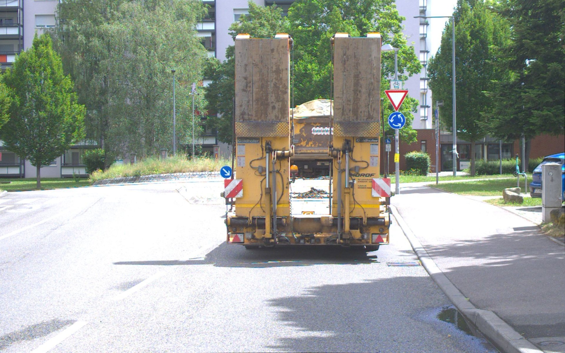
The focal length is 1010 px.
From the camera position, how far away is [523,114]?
3868cm

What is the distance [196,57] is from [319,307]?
69391mm

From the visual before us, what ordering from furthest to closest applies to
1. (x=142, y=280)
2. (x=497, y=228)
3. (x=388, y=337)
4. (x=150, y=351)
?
(x=497, y=228) → (x=142, y=280) → (x=388, y=337) → (x=150, y=351)

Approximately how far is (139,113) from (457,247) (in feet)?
205

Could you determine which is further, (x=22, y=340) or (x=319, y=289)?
(x=319, y=289)

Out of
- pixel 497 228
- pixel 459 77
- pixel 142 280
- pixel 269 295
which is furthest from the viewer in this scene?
pixel 459 77

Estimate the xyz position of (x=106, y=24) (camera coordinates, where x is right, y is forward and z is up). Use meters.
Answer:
(-13.74, 79.45, 11.65)

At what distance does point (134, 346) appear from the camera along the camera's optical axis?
8487mm

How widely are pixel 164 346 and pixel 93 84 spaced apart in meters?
72.5

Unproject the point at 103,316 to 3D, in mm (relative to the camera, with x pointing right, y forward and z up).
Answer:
(-1748, 9953, -1408)

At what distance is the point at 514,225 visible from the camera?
2117 cm

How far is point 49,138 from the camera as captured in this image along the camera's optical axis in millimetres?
69073

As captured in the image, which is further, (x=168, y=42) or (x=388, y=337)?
(x=168, y=42)

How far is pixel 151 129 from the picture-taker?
77.0 metres

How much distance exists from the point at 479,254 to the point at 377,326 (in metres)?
6.59

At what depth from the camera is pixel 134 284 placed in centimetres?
1250

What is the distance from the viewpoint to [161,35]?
7847 centimetres

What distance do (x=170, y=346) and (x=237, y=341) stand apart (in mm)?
704

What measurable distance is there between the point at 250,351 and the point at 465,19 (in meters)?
47.6

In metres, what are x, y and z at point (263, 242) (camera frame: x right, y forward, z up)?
(-0.26, 15.48, -1.06)

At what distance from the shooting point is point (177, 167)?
54098 mm

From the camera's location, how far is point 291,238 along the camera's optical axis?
15269 mm

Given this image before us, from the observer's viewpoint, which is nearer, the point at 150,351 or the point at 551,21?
the point at 150,351
